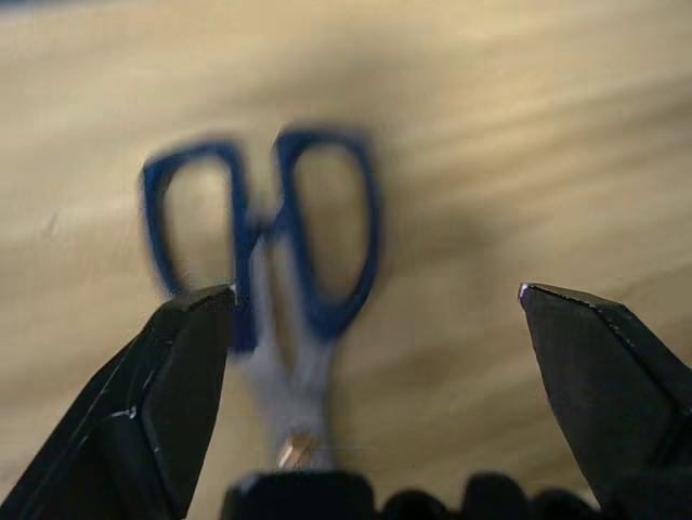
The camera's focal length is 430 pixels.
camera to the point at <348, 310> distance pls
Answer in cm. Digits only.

14.9

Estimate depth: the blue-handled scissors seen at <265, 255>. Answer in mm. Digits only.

153

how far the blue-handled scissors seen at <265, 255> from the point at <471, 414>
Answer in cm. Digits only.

8.9

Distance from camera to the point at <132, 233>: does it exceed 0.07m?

yes

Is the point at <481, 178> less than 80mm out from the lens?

no

